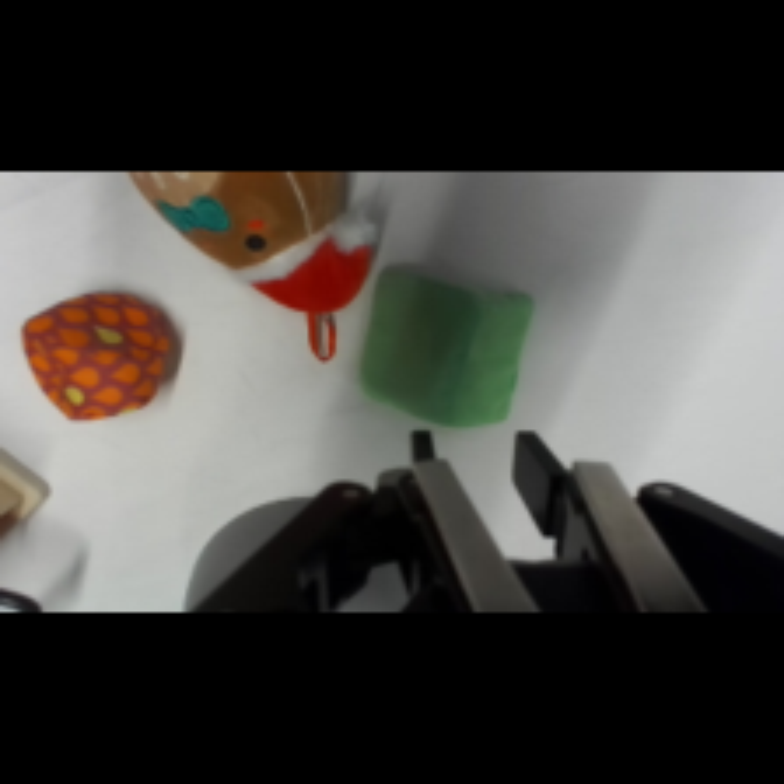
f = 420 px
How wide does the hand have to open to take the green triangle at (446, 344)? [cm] 9.3
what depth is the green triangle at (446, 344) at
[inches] 9.1
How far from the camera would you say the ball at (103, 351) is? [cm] 21.3
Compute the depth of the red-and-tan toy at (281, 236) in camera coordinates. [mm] 190
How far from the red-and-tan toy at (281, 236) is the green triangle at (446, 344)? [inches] 3.9
